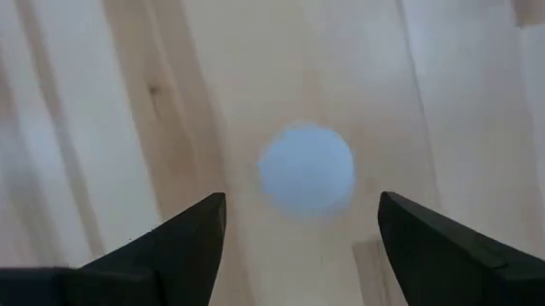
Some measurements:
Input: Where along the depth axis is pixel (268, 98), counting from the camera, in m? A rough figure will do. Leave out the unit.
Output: 0.15
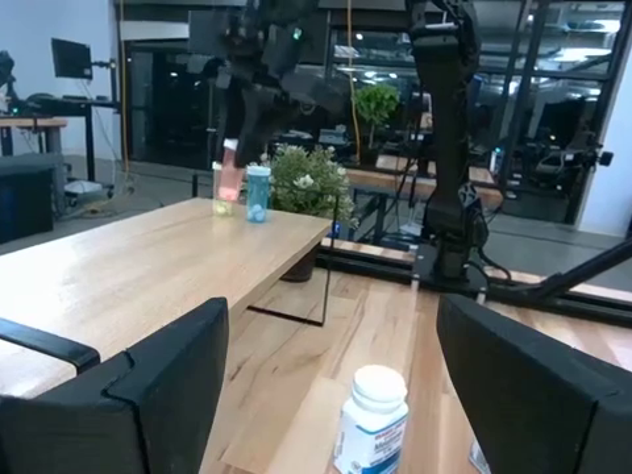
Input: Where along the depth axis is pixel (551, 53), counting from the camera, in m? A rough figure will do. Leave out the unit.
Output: 4.30
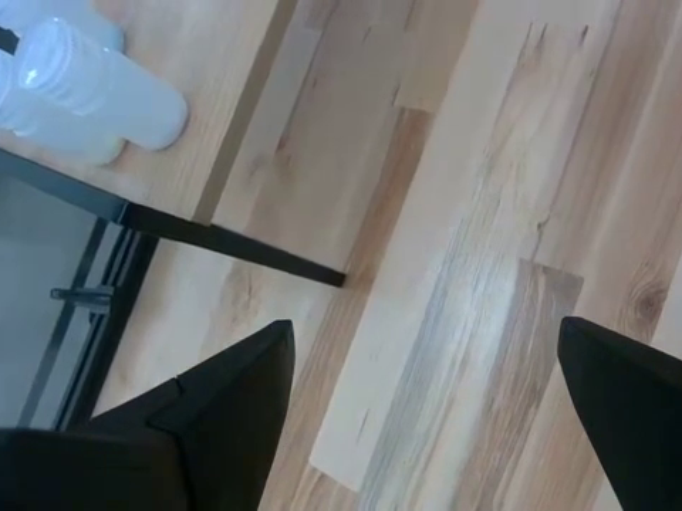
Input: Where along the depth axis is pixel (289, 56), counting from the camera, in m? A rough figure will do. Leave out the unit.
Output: 0.42
